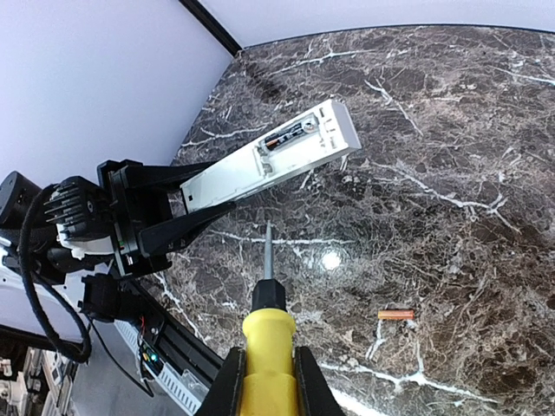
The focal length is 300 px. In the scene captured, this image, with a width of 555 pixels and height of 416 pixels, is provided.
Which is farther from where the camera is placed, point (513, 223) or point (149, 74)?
point (149, 74)

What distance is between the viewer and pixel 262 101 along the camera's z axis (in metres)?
0.628

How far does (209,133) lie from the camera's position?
0.692 metres

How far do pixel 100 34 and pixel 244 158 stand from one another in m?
0.659

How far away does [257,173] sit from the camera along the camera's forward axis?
0.622 ft

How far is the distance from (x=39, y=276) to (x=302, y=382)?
306 mm

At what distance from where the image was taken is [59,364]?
2.210 feet

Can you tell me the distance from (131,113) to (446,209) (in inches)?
27.82

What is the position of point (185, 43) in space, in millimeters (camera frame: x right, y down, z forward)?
(-239, -469, 735)

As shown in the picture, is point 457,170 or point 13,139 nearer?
point 457,170

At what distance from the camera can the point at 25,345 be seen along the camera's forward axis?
529 mm

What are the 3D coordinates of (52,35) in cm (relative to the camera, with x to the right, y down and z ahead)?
(-49.0, -39.0, 46.9)

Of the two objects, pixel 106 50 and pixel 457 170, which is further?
pixel 106 50

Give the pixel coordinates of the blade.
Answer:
(267, 251)

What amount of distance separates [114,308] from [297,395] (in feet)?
1.776

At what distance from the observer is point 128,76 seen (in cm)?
64.0

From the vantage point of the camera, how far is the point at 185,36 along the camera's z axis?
28.67 inches

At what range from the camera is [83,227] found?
0.478 feet
